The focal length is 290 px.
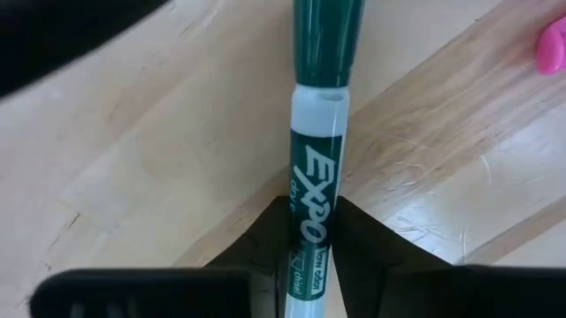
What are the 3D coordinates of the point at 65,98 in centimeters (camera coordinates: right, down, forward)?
(-5.6, -1.6, 7.2)

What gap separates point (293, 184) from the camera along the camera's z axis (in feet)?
0.269

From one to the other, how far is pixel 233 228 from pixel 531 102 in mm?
95

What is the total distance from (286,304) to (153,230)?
0.051 m

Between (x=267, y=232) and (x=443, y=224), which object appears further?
(x=443, y=224)

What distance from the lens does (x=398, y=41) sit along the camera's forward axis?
71mm

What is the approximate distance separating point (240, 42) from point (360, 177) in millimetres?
51

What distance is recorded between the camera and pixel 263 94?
74 mm

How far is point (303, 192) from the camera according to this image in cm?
7.9

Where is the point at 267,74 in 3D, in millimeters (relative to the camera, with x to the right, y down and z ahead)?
(-4, -22, 72)

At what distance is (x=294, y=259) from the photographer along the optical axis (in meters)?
0.088

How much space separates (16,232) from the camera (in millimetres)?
89

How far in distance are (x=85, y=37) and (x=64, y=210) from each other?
0.172ft

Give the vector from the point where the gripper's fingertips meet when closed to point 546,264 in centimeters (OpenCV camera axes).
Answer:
(9.1, 2.1, 0.0)

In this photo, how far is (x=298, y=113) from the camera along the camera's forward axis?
0.072 metres

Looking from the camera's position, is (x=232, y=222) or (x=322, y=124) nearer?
(x=322, y=124)

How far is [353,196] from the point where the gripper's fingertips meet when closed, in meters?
0.024

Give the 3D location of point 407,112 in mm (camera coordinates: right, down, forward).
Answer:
(34, -14, 79)

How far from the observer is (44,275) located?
0.097 m

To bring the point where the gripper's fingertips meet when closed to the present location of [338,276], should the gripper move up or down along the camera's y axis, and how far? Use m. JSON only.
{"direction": "down", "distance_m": 0.017}

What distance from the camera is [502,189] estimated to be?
9.3 cm

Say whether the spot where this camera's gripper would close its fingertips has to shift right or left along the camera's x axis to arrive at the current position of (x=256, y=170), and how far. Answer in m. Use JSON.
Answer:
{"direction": "left", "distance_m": 0.019}

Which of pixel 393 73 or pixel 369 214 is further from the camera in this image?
pixel 369 214

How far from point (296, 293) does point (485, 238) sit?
0.070m
